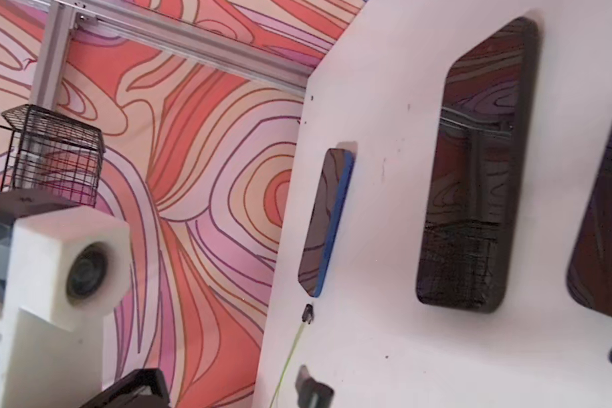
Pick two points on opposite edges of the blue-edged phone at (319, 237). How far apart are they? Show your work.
Real size ≈ 14.8 cm
Opposite edges: (307, 292), (341, 149)
Size in pixels = √((341 - 307)² + (292 - 149)²) = 147 px
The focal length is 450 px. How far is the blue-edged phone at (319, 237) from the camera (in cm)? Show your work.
Depth = focal length × real size / size in pixels = 450 × 14.8 / 147 = 45.3 cm
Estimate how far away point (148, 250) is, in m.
0.694
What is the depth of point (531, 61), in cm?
23.8
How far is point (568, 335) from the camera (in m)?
0.190
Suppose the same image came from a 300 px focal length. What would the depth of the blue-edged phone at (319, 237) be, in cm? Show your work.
Depth = focal length × real size / size in pixels = 300 × 14.8 / 147 = 30.2 cm
